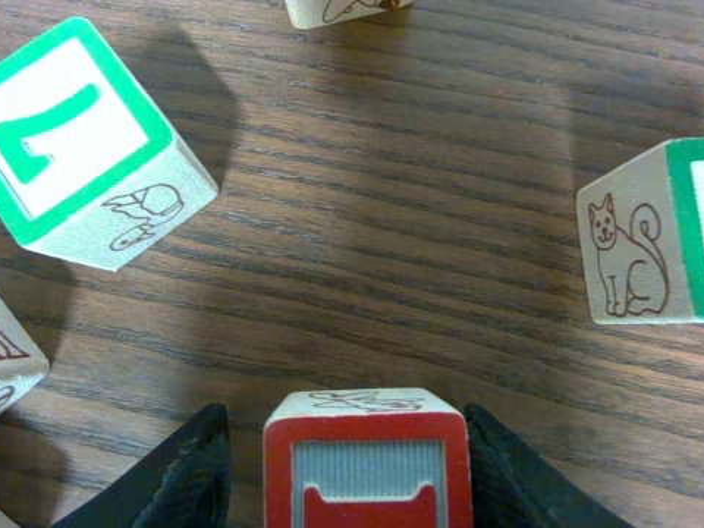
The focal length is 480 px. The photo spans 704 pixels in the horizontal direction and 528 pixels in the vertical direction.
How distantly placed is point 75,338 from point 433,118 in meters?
0.093

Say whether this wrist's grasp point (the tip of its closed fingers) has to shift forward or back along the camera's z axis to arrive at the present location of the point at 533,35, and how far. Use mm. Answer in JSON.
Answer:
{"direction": "forward", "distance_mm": 19}

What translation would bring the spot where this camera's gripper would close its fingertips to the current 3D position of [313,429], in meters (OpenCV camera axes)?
(-0.002, -0.010, -0.026)

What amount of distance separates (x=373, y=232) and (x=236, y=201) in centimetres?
3.1

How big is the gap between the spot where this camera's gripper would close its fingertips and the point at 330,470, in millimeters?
27

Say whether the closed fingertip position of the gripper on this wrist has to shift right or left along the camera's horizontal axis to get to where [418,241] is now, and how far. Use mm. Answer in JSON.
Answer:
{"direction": "right", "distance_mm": 18}

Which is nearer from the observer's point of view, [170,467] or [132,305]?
[170,467]

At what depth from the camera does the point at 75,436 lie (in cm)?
9.7

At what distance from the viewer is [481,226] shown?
0.351 feet

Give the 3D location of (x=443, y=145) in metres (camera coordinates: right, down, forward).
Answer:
(0.021, -0.027, 0.109)

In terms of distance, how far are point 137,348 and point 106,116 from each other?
1.93 inches

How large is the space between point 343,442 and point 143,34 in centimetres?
10.2

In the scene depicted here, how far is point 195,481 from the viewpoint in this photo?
0.074 metres

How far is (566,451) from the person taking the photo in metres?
0.101

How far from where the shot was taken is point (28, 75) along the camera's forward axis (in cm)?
7.6

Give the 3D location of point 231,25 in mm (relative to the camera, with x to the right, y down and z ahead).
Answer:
(-29, -56, 112)

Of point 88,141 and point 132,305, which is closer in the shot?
point 88,141

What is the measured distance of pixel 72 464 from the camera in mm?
97

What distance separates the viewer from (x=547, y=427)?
10.1 centimetres

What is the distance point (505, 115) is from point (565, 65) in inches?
0.77

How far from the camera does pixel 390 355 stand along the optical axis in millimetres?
102

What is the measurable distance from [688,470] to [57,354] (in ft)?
0.445

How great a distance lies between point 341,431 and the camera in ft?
0.227

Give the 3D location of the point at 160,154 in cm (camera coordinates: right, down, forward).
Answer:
(-3.1, -1.8, 7.6)
